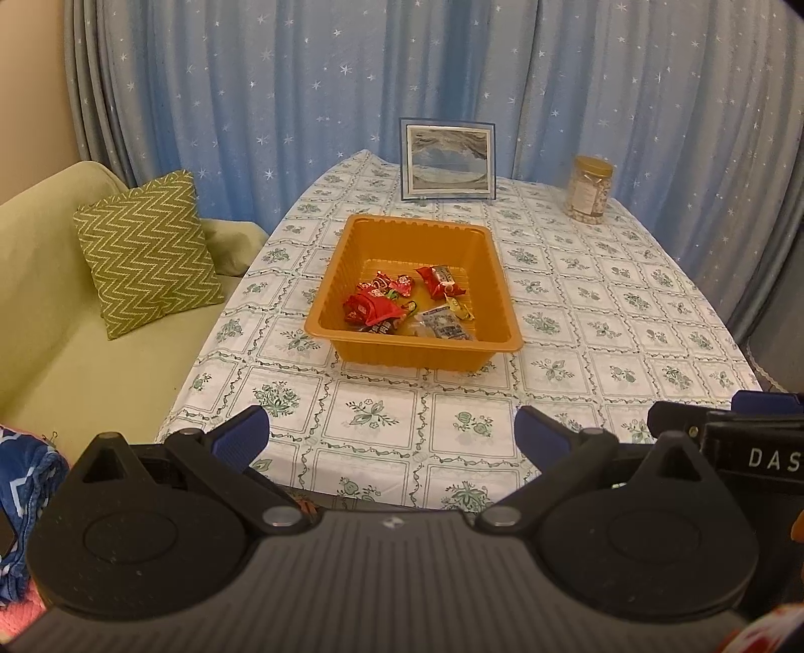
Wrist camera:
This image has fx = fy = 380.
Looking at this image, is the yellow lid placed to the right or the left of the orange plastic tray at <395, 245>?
Right.
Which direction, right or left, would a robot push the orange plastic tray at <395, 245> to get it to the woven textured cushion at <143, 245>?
Left.
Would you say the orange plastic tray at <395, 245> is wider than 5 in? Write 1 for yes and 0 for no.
1
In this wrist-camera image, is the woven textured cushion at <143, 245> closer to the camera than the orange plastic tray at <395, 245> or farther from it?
Farther.
